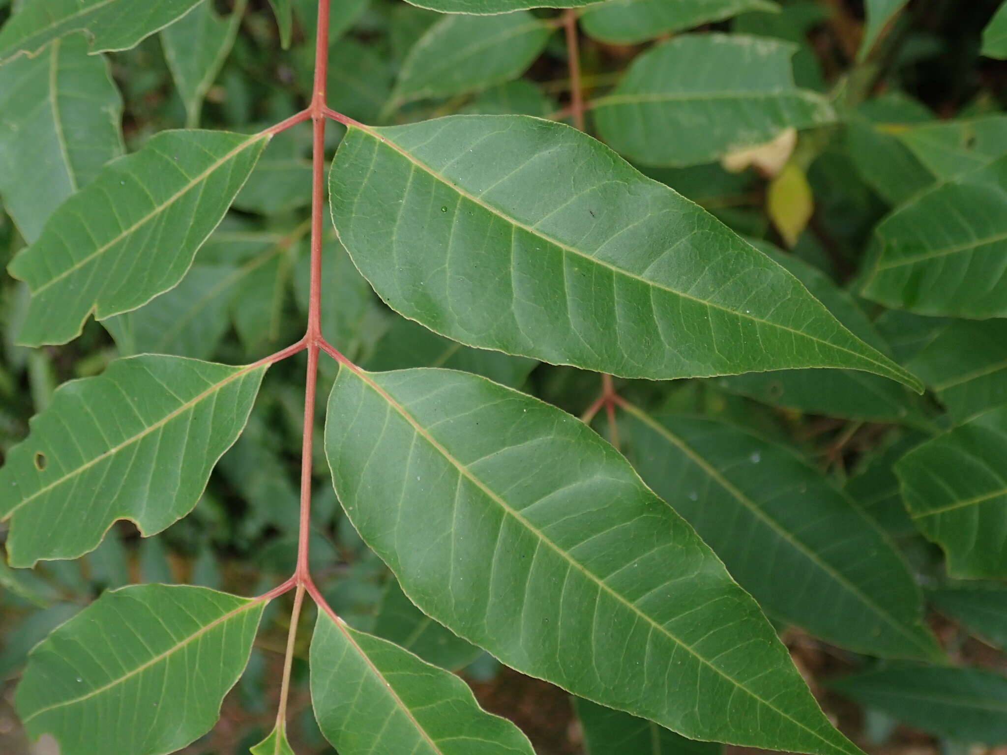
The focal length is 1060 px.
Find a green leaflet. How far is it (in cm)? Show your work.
Pixel: (568, 257)
Opposite edges: (334, 176), (914, 382)
Apparent size = √((914 - 334)² + (382 - 176)²) = 615 px
True size ≈ 10.0 cm
Depth = focal length · true size / apparent size = 1060 · 10.0 / 615 = 17.2 cm
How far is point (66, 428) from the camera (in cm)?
19.7
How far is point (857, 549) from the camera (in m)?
0.229
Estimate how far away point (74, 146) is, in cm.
21.8
